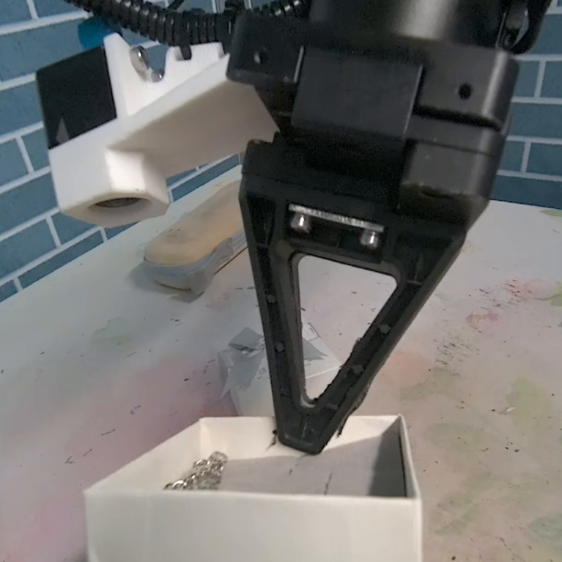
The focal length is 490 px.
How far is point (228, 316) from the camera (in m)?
0.444
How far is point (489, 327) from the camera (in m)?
0.404
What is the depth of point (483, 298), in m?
0.433
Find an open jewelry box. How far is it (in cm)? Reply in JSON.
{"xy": [257, 556], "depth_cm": 9.3}
